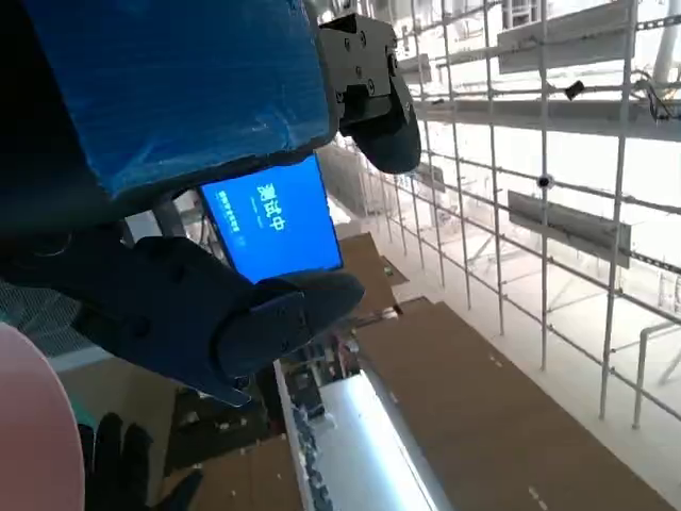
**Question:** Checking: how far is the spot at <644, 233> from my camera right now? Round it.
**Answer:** 257cm.

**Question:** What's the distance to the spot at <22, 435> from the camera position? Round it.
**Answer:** 33cm.

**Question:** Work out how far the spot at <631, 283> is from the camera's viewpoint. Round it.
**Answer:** 276cm.

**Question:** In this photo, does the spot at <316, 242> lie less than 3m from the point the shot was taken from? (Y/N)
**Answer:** Y.

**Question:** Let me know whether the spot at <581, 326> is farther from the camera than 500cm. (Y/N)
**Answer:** N.

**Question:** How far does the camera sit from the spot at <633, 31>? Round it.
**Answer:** 212cm.

